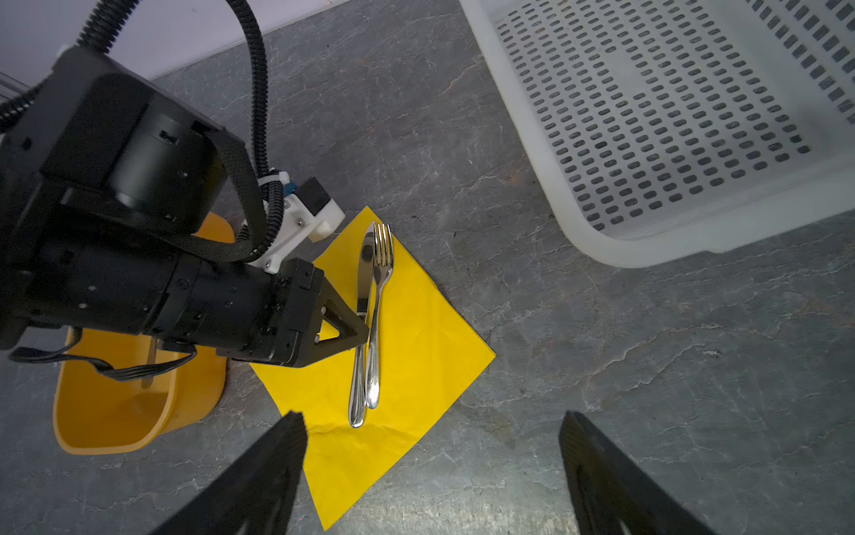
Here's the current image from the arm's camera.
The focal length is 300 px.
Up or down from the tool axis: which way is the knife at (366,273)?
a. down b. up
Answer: a. down
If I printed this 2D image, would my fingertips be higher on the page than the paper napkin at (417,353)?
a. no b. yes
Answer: a. no
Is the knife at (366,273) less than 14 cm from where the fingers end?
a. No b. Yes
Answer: a. No
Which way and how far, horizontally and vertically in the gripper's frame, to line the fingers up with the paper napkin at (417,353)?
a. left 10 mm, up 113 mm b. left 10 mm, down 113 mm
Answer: b. left 10 mm, down 113 mm
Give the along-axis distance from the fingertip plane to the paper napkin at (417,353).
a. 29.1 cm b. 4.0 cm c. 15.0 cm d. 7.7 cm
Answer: c. 15.0 cm
